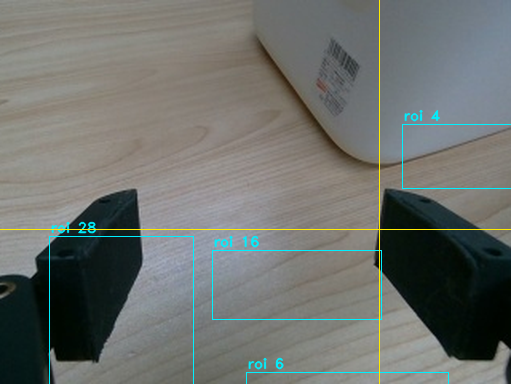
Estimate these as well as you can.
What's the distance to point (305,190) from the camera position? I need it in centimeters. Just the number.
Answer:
20.4
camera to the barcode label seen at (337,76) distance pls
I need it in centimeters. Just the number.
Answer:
18.6
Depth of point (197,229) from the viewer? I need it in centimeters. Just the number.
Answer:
18.0
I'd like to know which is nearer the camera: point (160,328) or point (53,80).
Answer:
point (160,328)
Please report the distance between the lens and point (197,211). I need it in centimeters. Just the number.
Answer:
18.6
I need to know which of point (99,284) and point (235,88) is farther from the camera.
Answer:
point (235,88)
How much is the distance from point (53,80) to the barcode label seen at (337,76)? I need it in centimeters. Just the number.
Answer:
18.4
